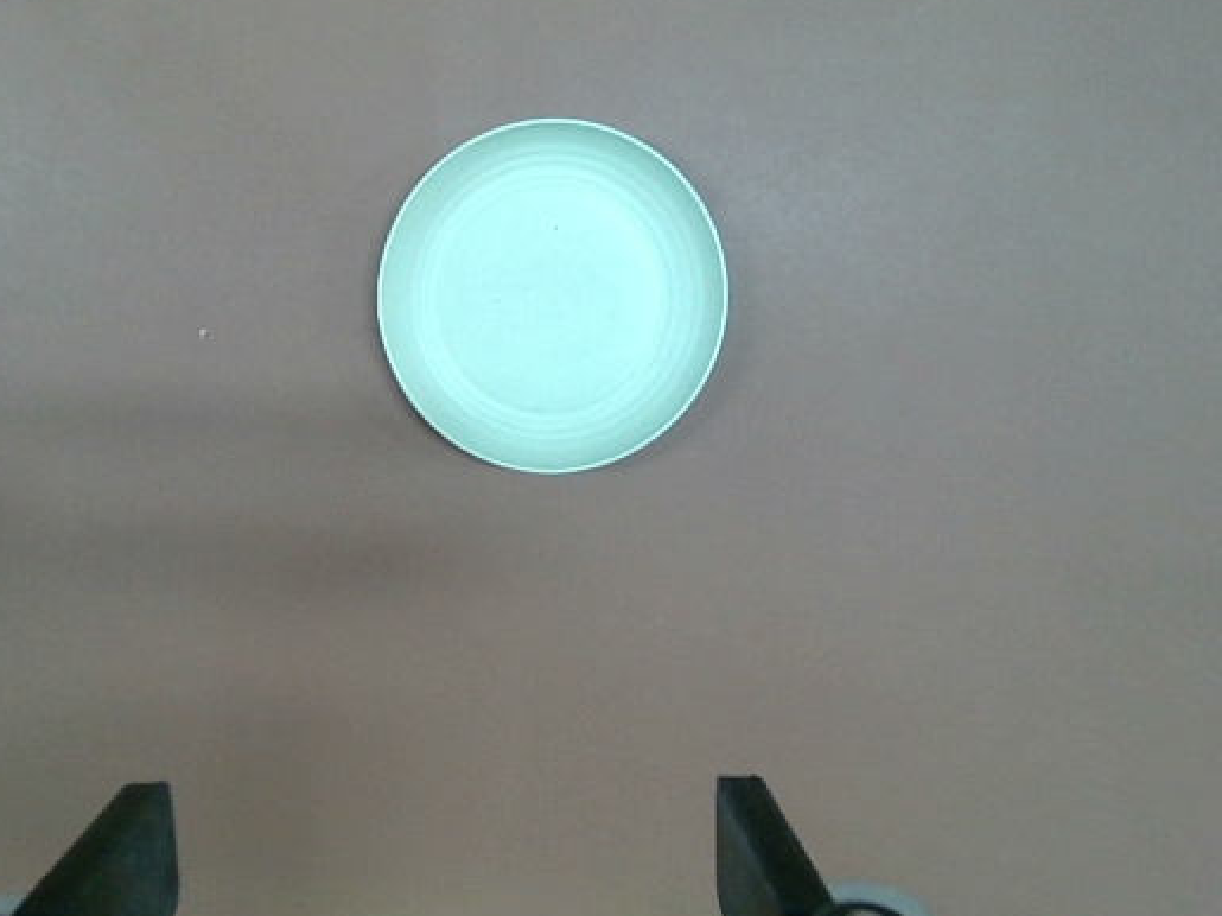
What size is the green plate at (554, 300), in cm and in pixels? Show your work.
Physical size: about 22.7 cm
Edges: (552, 119), (552, 473)
Size in the image = 473 - 119 = 354 px
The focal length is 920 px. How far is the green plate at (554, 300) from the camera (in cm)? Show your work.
Distance from the camera = focal length * physical size / size in the image = 920 * 22.7 / 354 = 59.0 cm
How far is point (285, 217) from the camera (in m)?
0.608
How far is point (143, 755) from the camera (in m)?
0.678
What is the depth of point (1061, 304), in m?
0.594
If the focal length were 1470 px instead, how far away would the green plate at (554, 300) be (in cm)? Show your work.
Distance from the camera = focal length * physical size / size in the image = 1470 * 22.7 / 354 = 94.3 cm
